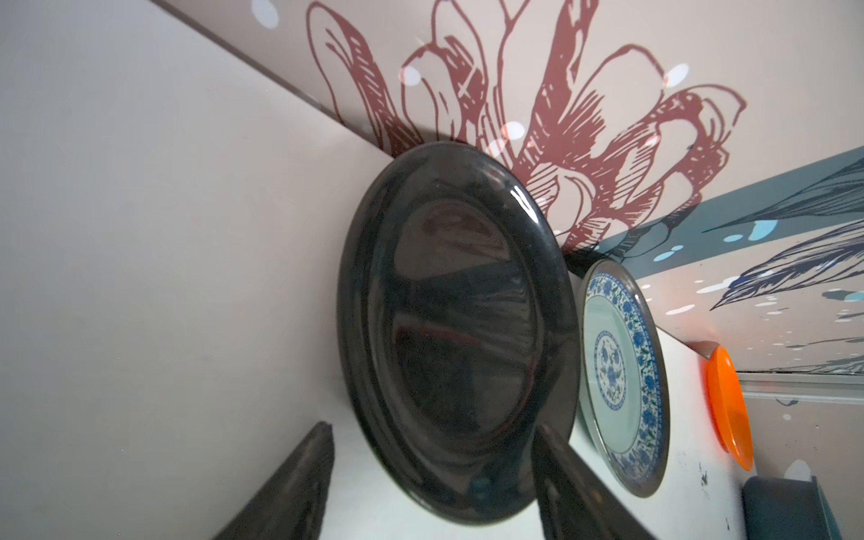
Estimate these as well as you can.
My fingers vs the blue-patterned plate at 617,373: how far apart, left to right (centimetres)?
right: 15

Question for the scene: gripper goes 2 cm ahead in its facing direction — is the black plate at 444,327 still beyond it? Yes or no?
yes

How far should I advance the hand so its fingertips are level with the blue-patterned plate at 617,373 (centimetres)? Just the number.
11

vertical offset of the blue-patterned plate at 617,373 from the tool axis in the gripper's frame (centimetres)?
down: 9

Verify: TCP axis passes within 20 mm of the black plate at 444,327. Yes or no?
yes

